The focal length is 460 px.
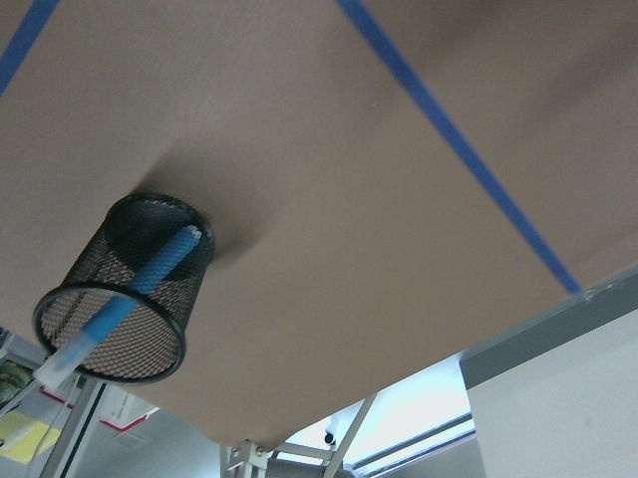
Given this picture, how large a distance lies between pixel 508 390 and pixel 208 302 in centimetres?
156.0

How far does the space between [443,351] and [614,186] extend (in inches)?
7.92

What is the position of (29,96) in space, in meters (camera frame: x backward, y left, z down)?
(-0.290, 0.183, -0.090)

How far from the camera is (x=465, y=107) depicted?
0.286 m

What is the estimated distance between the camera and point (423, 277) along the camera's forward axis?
37.6cm

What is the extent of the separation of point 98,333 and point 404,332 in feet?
0.824

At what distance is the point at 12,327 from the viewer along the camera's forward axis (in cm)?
42.9

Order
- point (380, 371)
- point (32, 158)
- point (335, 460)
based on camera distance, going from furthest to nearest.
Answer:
point (335, 460) > point (380, 371) > point (32, 158)

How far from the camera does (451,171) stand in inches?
12.41

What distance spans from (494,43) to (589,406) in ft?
5.036

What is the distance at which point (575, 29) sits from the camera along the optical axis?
0.839ft

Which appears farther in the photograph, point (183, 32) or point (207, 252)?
point (207, 252)

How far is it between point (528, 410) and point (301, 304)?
147.5cm

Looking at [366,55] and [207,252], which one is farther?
[207,252]

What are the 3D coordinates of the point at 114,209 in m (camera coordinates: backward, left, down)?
(-0.335, 0.150, -0.020)

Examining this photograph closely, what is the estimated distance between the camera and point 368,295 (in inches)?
15.38

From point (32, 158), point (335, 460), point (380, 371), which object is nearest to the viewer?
point (32, 158)

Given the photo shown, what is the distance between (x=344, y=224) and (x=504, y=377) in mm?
1598

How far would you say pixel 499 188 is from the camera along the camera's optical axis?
0.322 m

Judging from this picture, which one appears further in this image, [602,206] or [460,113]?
[602,206]

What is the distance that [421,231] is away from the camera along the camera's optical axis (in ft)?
1.141

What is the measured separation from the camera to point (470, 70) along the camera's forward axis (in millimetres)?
272

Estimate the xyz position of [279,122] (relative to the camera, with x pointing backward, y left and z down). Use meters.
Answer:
(-0.297, 0.026, -0.074)
